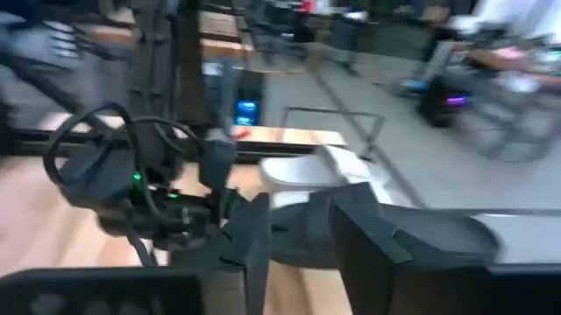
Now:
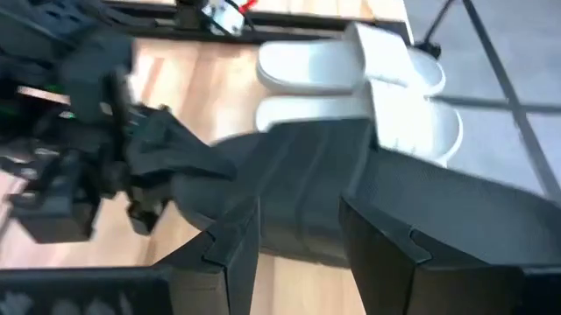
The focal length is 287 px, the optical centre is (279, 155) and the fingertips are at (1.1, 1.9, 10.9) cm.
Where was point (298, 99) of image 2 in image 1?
[297, 192]
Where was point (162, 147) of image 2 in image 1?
[239, 209]
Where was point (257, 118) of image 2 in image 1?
[274, 203]
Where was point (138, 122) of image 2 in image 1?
[228, 195]
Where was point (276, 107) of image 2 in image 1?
[284, 196]
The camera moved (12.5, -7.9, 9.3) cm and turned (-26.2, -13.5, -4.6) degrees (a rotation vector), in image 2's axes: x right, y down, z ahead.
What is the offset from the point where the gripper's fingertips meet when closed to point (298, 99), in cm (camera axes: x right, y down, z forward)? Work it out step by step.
Match in image 1: (297, 192)
Lens distortion: small
Without the rotation = (297, 192) rotated by (26.2, 13.5, 4.6) degrees = (373, 60)
Disparity in x = 373 − 298 = 75 px
Pixels from centre = 373 − 279 = 94 px
Depth = (focal length × move right − pixels from centre × move ahead) / disparity = (287 × 12.5 − 94 × 9.3) / 75 = (3587.5 − 874.2) / 75 = 2713.3 / 75 = 36.2 cm
Right of the camera = (x − centre x) × depth / focal length = (298 − 279) × 36.2 / 287 = 2.4 cm
Down from the camera = (y − centre y) × depth / focal length = (99 − 155) × 36.2 / 287 = -7.1 cm
Offset = (right, down, depth) − fingertips = (2.4, -7.1, 36.2) − (1.1, 1.9, 10.9) = (1.3, -9.0, 25.3) cm
Between the fingers? no
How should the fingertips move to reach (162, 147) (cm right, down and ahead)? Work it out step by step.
Match in image 1: (239, 209)
Lens distortion: small
Without the rotation = (239, 209) rotated by (26.2, 13.5, 4.6) degrees = (309, 74)
Disparity in x = 309 − 162 = 147 px
Pixels from centre = 309 − 279 = 30 px
Depth = (focal length × move right − pixels from centre × move ahead) / disparity = (287 × 12.5 − 30 × 9.3) / 147 = (3587.5 − 279) / 147 = 3308.5 / 147 = 22.5 cm
Right of the camera = (x − centre x) × depth / focal length = (162 − 279) × 22.5 / 287 = -9.2 cm
Down from the camera = (y − centre y) × depth / focal length = (147 − 155) × 22.5 / 287 = -0.6 cm
Offset = (right, down, depth) − fingertips = (-9.2, -0.6, 22.5) − (1.1, 1.9, 10.9) = (-10.3, -2.5, 11.6) cm
Between the fingers? no
